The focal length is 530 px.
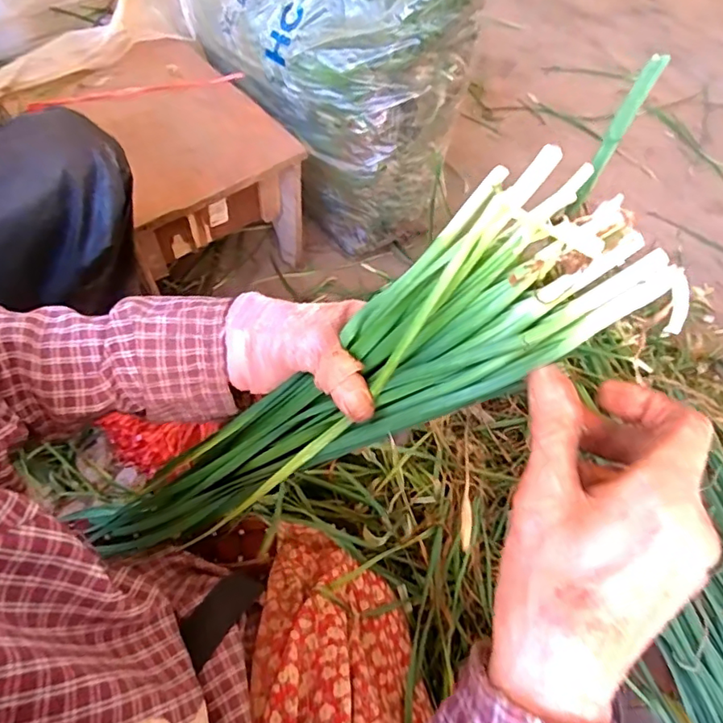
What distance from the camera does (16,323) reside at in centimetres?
35.0

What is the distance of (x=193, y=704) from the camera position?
295 mm

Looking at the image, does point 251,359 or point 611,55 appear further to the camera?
point 611,55

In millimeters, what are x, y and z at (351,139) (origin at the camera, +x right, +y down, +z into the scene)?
(-17, -361, 860)

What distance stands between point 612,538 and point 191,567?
1.167 feet

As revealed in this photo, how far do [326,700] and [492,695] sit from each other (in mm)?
239

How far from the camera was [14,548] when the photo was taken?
0.23 m

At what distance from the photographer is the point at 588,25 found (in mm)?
1690

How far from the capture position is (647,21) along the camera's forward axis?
1.73 m

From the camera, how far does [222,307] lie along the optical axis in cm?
34.9

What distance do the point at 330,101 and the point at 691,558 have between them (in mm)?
810

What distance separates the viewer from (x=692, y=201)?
1265mm

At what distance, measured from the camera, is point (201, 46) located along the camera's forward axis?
93.6cm

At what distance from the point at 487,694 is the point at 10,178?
0.58 meters

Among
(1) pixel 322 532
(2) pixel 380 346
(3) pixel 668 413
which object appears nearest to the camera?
(3) pixel 668 413

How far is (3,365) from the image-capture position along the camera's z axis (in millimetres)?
340

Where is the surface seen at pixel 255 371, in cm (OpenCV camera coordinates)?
(-7.0, 0.6, 34.3)

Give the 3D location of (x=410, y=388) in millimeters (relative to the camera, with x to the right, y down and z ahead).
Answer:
(28, 15, 298)

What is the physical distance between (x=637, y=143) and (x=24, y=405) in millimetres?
1422

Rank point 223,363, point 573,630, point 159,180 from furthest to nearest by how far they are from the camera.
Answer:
1. point 159,180
2. point 223,363
3. point 573,630

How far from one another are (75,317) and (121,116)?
0.62 meters

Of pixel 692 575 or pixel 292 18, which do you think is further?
pixel 292 18

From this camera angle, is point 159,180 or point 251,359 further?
point 159,180
